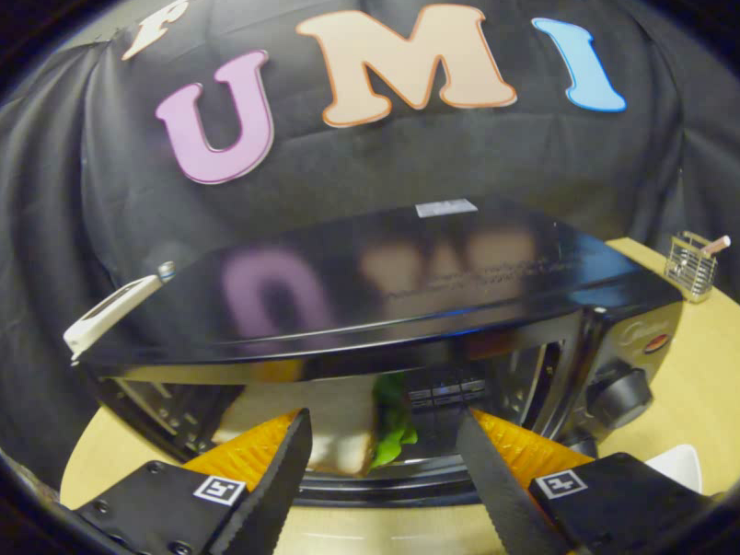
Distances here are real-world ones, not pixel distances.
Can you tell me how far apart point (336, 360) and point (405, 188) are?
50.7 cm

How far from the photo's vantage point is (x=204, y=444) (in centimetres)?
18.6

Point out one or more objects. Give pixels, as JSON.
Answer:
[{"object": "sandwich", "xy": [345, 444]}, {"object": "round wooden table", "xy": [722, 383]}, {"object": "black toaster oven", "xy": [391, 283]}, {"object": "small wire basket", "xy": [691, 266]}, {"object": "white plate", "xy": [676, 467]}]

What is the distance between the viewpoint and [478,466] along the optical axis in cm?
9.3

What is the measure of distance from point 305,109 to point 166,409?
557 millimetres

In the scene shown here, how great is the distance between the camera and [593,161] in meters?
0.464

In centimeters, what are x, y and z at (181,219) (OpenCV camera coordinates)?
(-43.5, -15.9, 58.8)

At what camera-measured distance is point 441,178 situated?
1.720 feet

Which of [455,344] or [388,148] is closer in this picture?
[455,344]

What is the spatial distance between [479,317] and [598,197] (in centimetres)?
66.0

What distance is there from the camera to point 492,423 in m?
0.111

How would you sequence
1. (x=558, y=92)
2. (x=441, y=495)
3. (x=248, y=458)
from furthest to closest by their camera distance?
(x=558, y=92) > (x=441, y=495) > (x=248, y=458)

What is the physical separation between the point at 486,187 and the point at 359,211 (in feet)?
0.822

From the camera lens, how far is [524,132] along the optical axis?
461mm

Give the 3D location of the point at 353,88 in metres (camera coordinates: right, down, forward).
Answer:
(-0.035, -0.392, 0.442)

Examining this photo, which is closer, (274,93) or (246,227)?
(274,93)

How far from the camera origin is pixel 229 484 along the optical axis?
0.060m

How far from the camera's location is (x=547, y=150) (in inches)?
18.53
